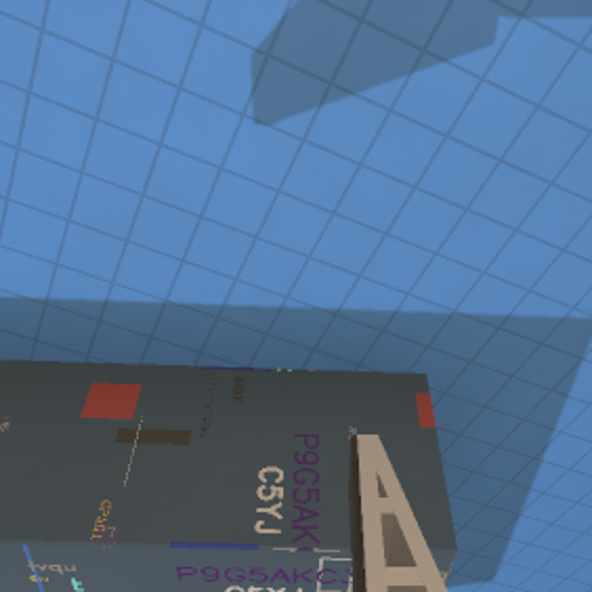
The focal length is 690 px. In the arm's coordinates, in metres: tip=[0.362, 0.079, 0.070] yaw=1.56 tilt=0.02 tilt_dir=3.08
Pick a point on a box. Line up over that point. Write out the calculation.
Box: pixel (103, 548)
Going straight down, the gripper lands at: (197, 214)
Gap right in the image ≈ -0.023 m
Gap up in the image ≈ -0.062 m
Image right, in the arm's axes = (cos(yaw), sin(yaw)) = (cos(1.56), sin(1.56)) = (0.011, 1.000)
Image up, in the arm's axes = (-sin(yaw), cos(yaw)) = (-1.000, 0.011)
Move = gap right * image right + gap up * image up = -0.023 * (0.011, 1.000) + (-0.062) * (-1.000, 0.011) = (0.062, -0.024) m
Target = tip + move = (0.362, 0.079) + (0.062, -0.024) = (0.424, 0.055) m
Length of the move = sqrt(0.062^2 + (-0.024)^2) = 0.066 m
Lined up before moving (within 0.02 m)? 0.066 >= 0.02, so no
